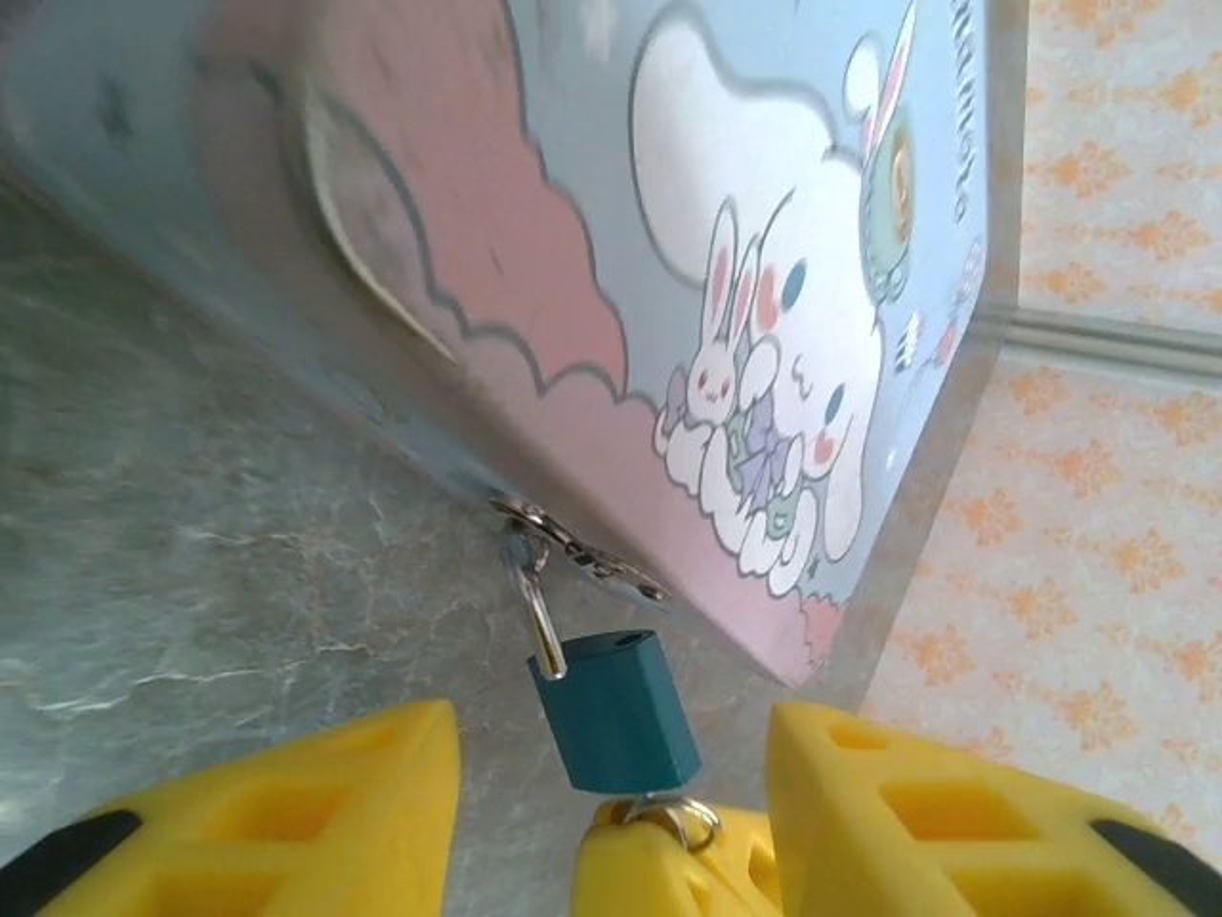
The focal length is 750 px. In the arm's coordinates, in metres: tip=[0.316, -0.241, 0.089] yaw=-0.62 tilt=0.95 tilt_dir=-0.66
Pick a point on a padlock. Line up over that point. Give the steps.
Padlock: pixel (615, 711)
Where the gripper would land: (261, 540)
Error right in the picture ≈ 0.018 m
Error up in the picture ≈ -0.018 m
Picture right, in the arm's axes = (cos(yaw), sin(yaw)) = (cos(-0.62), sin(-0.62)) = (0.814, -0.581)
Picture up, in the arm's axes = (-sin(yaw), cos(yaw)) = (0.581, 0.814)
Move = error right × picture right + error up × picture up = 0.018 × (0.814, -0.581) + (-0.018) × (0.581, 0.814) = (0.004, -0.025) m
Goal = tip + move = (0.316, -0.241) + (0.004, -0.025) = (0.320, -0.266) m
Distance to move = √(0.004² + (-0.025)²) = 0.025 m
Already lined up (within 0.02 m)? 0.025 ≥ 0.02, so no
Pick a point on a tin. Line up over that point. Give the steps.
Tin: pixel (382, 230)
Where the gripper would land: (261, 540)
Error right in the picture ≈ -0.018 m (measured parallel to the ground, though from here the point appears right of the landing spot)
Error up in the picture ≈ 0.065 m
Picture right, in the arm's axes = (cos(yaw), sin(yaw)) = (cos(-0.62), sin(-0.62)) = (0.814, -0.581)
Picture up, in the arm's axes = (-sin(yaw), cos(yaw)) = (0.581, 0.814)
Move = error right × picture right + error up × picture up = -0.018 × (0.814, -0.581) + 0.065 × (0.581, 0.814) = (0.023, 0.063) m
Goal = tip + move = (0.316, -0.241) + (0.023, 0.063) = (0.339, -0.178) m
Distance to move = √(0.023² + 0.063²) = 0.067 m
Already lined up (within 0.02 m)? 0.067 ≥ 0.02, so no
